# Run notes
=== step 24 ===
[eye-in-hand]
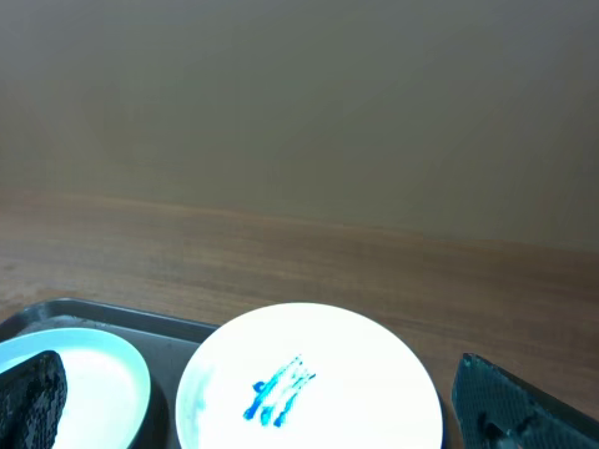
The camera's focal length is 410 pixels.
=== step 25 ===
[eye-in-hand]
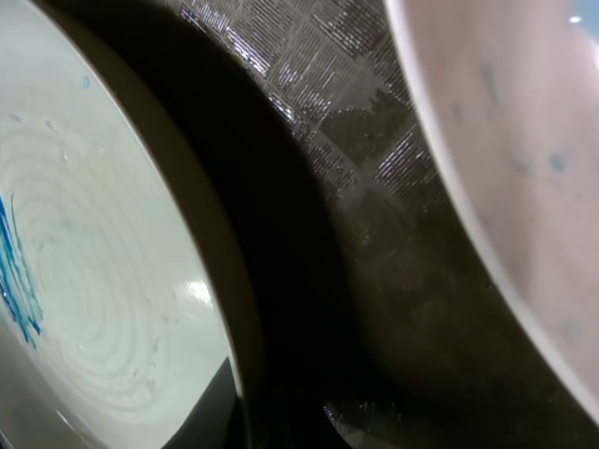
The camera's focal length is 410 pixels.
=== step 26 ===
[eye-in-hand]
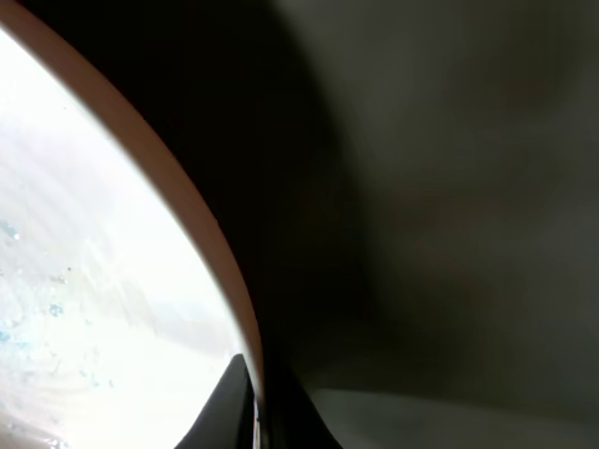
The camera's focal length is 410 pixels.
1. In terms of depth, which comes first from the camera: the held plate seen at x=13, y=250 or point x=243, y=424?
Point x=243, y=424, I think.
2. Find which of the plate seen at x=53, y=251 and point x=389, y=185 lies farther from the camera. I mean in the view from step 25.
My answer is the plate seen at x=53, y=251.
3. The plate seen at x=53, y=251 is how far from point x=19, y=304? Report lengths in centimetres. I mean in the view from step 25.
About 4.6 centimetres, straight-line.
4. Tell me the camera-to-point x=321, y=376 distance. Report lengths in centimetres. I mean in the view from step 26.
Point x=321, y=376 sits about 9.8 centimetres away.
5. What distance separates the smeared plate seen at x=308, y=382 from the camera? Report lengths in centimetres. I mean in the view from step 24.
Approximately 31.9 centimetres.
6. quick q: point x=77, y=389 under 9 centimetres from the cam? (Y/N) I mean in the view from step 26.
N
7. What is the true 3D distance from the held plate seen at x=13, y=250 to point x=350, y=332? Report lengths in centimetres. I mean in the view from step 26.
Roughly 8.6 centimetres in a straight line.
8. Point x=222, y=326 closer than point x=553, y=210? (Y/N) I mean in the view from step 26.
N
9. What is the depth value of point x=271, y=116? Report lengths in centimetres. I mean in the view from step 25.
Close to 7.6 centimetres.
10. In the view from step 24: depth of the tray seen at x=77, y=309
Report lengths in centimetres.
40.3 centimetres, roughly.
